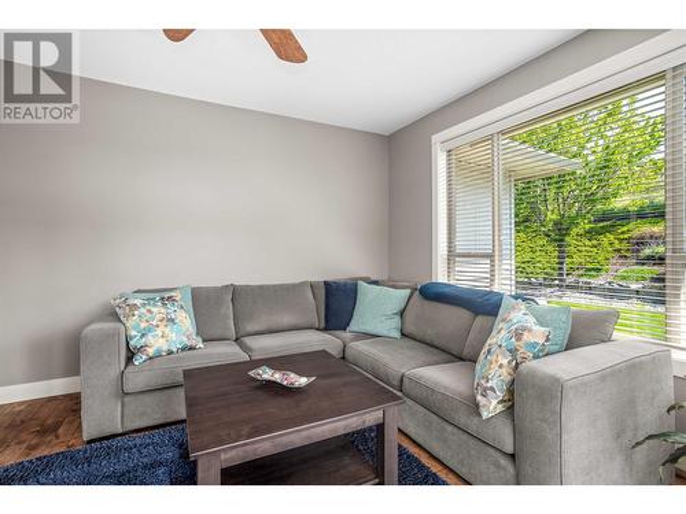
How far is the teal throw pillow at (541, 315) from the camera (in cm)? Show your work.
Opposite edges: (498, 315), (570, 331)
Actual size ≈ 37.4 cm
Size in pixels = √((570 − 498)² + (331 − 315)²) = 74 px
Focal length ≈ 340 px
Depth = focal length × actual size / size in pixels = 340 × 37.4 / 74 = 171.8 cm
